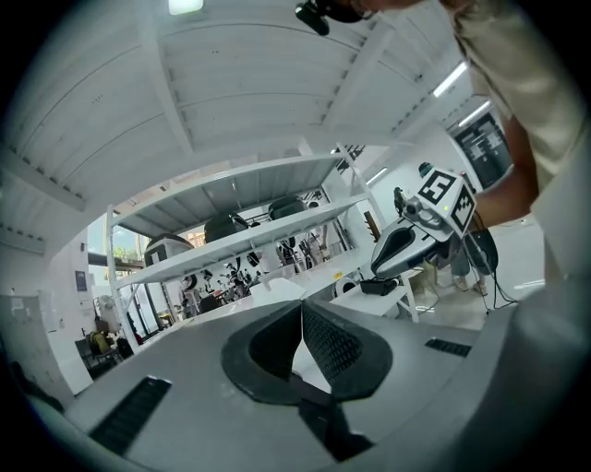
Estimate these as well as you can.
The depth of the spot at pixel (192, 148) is 48.4 inches.
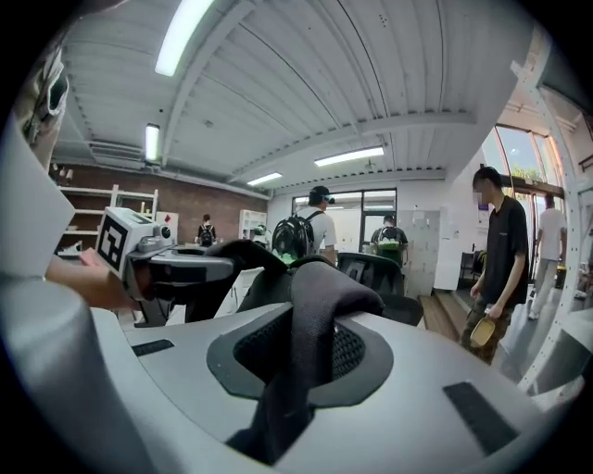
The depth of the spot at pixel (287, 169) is 146.0 inches.
